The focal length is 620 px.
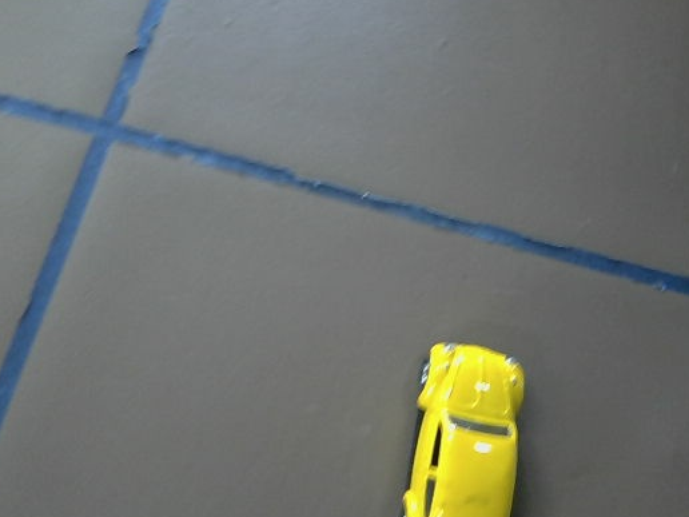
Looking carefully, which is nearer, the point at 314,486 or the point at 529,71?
the point at 314,486

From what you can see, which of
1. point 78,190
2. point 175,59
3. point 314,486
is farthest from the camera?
point 175,59

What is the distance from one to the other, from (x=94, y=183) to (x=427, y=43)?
0.668 ft

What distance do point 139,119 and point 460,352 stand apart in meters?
0.207

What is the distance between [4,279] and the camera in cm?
30.7

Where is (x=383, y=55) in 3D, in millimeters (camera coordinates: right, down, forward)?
(23, -119, 359)

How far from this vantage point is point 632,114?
36.7 cm

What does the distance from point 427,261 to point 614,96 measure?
159mm

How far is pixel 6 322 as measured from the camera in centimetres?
30.2

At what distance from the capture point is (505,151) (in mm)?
352

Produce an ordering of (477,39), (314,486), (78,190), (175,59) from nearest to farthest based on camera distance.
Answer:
(314,486)
(78,190)
(175,59)
(477,39)

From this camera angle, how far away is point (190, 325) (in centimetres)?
31.1

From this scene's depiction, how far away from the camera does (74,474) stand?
28.9 cm

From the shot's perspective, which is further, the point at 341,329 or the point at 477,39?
the point at 477,39

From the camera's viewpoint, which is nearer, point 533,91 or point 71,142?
point 71,142

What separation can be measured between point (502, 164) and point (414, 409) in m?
0.145

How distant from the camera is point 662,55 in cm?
38.0

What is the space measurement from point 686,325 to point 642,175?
0.089 meters

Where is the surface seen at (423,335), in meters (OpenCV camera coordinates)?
(0.041, 0.040, 0.322)

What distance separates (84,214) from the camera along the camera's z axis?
1.046 feet

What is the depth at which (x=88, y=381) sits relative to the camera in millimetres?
300

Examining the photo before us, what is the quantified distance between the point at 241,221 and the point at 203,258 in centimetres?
2.7

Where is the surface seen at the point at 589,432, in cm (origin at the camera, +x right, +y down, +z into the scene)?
(12.6, 8.9, 31.8)
